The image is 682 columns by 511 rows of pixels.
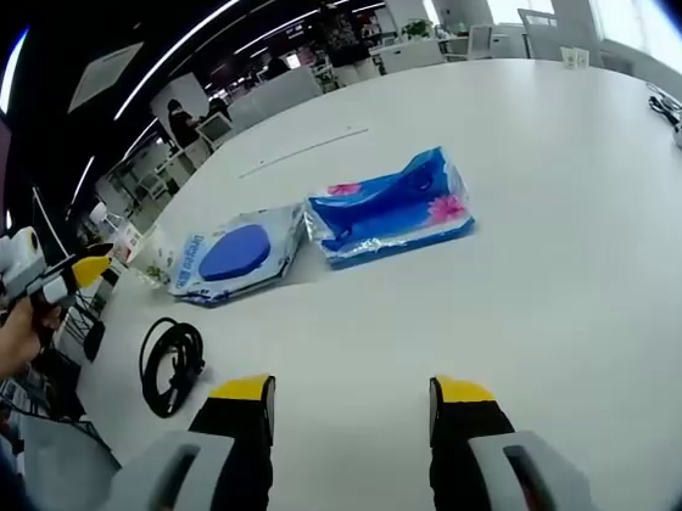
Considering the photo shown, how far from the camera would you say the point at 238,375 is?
18.1cm

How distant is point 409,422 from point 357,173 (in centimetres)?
27.7

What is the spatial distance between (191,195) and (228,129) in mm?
2450

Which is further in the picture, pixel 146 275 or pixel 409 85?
pixel 409 85

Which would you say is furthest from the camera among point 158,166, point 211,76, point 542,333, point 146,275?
point 158,166

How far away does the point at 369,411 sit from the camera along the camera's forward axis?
129 millimetres

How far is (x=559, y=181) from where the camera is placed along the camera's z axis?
0.175m

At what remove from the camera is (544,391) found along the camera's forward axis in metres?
0.092

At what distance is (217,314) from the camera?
0.789ft

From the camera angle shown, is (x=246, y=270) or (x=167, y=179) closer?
(x=246, y=270)

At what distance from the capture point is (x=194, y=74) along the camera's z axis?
368.4 cm

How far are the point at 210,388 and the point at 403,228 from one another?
0.714 ft

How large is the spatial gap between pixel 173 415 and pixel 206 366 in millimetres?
69

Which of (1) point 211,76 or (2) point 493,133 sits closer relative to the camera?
(2) point 493,133

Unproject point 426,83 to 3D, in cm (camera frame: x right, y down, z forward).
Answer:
(21.7, -45.0, 52.9)

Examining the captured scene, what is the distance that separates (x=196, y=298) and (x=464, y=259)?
0.277 metres

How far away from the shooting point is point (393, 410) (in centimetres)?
12.4

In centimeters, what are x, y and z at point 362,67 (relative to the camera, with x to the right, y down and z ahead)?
(19.8, -192.6, 209.8)

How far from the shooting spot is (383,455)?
107 millimetres

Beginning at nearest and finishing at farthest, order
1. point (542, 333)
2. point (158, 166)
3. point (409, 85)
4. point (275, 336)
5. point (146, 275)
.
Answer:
point (542, 333) → point (275, 336) → point (146, 275) → point (409, 85) → point (158, 166)

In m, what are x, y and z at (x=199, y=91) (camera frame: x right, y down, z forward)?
(-2.922, -3.392, 3.876)

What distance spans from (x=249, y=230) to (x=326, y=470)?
26.3 cm

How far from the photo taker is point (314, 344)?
0.175 meters
